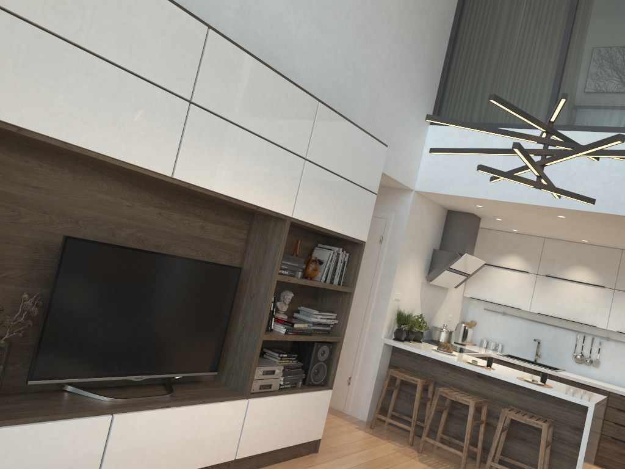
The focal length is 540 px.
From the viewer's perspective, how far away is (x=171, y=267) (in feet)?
9.89

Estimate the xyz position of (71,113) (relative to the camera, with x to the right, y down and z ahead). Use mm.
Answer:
(-989, -497, 2218)

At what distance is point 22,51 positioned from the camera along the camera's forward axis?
2.03m

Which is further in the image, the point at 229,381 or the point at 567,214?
the point at 567,214

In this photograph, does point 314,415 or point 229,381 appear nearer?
point 229,381

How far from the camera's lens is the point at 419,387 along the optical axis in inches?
199

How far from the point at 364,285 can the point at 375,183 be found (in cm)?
174

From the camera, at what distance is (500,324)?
23.6 feet

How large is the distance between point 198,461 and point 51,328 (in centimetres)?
122

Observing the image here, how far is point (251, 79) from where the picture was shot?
9.86 feet

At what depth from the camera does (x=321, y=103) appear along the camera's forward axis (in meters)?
3.55

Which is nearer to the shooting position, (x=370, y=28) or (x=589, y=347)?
(x=370, y=28)

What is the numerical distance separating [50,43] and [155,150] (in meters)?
0.64

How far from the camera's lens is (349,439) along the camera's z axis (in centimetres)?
474

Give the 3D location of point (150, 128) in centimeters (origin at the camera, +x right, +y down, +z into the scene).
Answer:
(-76, -50, 253)

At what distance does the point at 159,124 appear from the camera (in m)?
2.57

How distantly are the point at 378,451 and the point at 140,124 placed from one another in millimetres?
3452

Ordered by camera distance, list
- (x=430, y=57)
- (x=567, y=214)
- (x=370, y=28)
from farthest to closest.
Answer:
1. (x=430, y=57)
2. (x=567, y=214)
3. (x=370, y=28)

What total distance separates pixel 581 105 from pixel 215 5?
11.3 ft

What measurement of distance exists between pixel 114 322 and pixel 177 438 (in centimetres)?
76

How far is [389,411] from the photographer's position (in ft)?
18.0

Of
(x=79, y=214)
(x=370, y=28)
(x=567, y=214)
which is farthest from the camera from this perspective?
(x=567, y=214)

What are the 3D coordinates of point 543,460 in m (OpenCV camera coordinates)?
(1.85, 1.80, 4.33)
